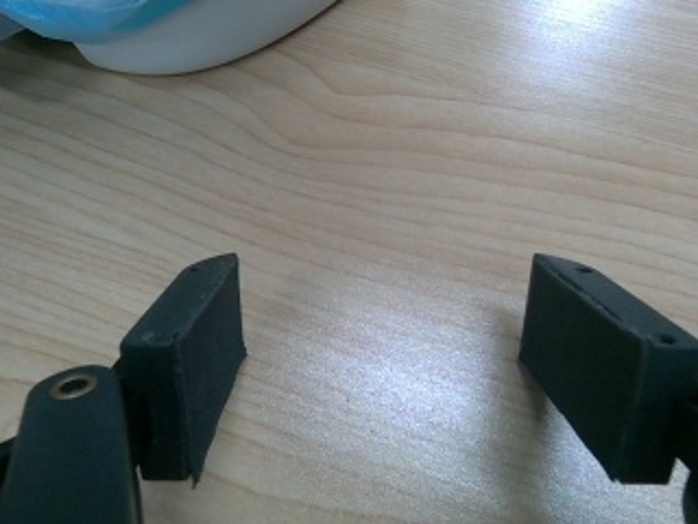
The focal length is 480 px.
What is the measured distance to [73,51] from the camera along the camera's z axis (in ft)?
0.518

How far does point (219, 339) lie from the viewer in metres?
0.079

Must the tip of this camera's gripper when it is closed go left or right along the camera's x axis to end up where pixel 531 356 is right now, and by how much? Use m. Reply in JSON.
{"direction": "right", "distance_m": 0.032}

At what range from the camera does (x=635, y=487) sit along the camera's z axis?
0.305 ft

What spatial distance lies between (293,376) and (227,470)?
0.023m

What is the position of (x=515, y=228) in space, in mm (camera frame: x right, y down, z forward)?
(43, -9, 124)

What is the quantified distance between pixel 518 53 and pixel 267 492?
0.151m

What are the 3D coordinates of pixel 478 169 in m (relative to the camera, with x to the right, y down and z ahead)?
(0.036, -0.026, 0.134)

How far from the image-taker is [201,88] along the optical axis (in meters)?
0.149

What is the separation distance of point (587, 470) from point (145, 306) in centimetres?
10.2

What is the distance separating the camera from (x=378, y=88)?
15.0cm

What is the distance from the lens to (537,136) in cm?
14.0

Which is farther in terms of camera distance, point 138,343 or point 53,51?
point 53,51

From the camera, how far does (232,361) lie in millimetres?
95

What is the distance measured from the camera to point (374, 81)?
0.497ft

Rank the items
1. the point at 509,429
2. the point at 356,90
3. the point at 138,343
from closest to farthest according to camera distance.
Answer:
the point at 138,343, the point at 509,429, the point at 356,90

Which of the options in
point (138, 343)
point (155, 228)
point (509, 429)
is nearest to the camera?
point (138, 343)

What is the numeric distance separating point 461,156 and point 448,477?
85 millimetres

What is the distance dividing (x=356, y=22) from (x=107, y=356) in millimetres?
135

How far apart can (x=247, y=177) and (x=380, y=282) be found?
48 mm

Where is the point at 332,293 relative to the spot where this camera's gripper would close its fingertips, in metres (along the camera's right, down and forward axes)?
(-0.011, 0.001, 0.001)

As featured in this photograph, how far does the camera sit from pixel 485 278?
0.116m

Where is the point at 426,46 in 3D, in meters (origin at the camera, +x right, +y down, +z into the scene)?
(0.026, -0.073, 0.160)

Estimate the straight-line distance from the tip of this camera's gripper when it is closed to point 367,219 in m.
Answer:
0.022

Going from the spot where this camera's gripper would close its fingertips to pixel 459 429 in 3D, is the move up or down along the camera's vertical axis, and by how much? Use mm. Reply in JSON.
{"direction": "down", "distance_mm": 28}

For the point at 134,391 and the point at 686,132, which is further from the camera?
the point at 686,132
